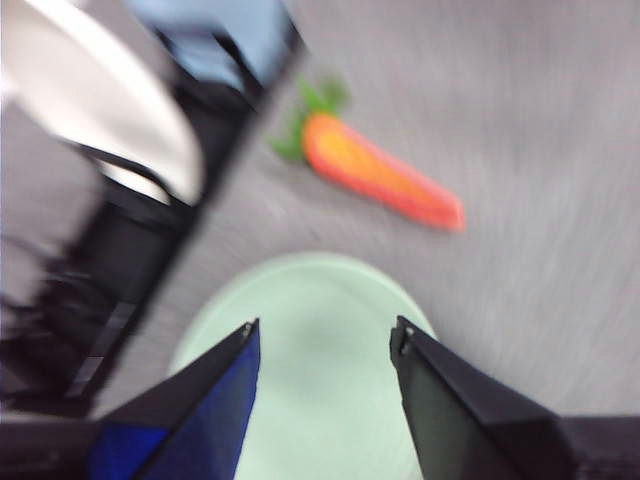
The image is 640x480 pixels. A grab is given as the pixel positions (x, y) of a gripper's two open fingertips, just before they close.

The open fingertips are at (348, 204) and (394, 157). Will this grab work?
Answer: Yes

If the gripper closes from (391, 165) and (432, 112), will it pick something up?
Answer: No

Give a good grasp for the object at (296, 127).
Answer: [[330, 198], [377, 145]]

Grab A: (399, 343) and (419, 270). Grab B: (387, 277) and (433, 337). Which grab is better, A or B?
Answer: A

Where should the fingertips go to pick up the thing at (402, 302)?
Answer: [[389, 320], [423, 291]]

